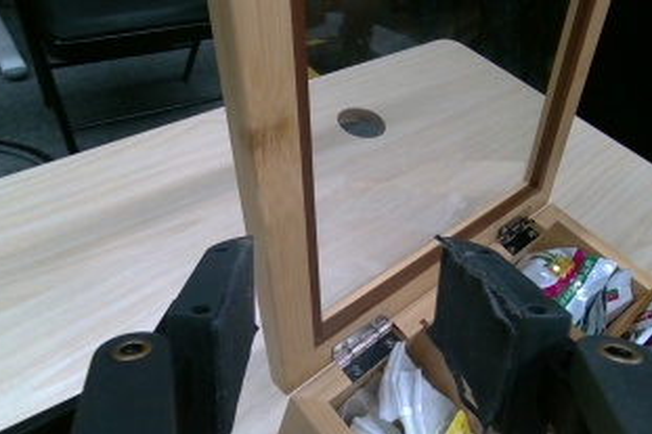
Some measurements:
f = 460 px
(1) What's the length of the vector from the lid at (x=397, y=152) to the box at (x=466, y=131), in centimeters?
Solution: 5.5 centimeters.
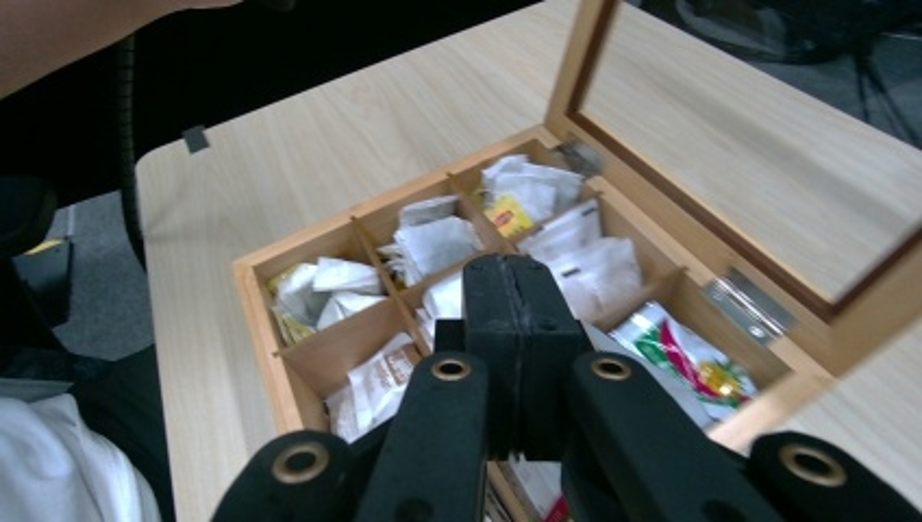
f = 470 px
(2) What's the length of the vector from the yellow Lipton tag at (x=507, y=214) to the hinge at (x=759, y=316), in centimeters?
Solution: 14.9 centimeters.
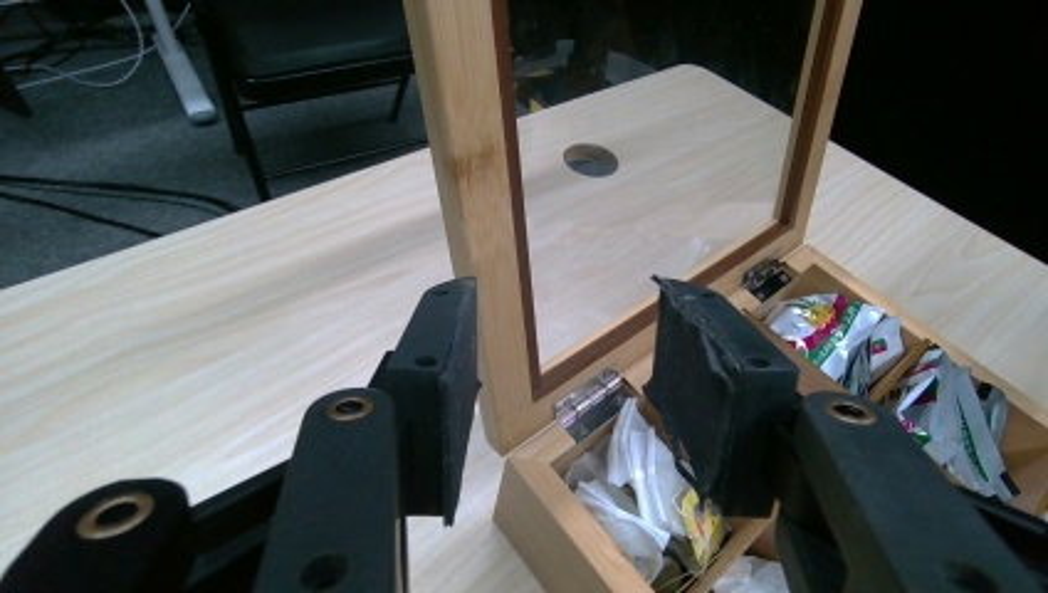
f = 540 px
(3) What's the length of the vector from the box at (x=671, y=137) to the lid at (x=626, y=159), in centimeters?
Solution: 2.7 centimeters.
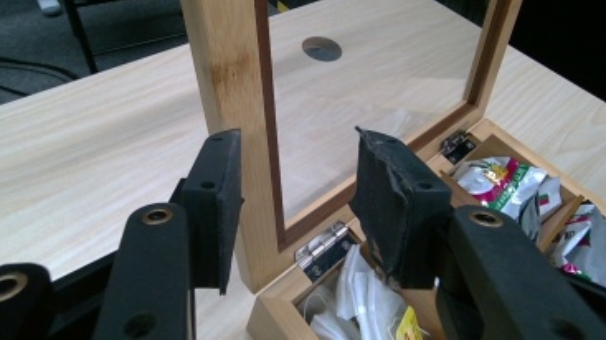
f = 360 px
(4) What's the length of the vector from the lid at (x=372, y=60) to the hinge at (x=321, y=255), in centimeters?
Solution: 10.6 centimeters.
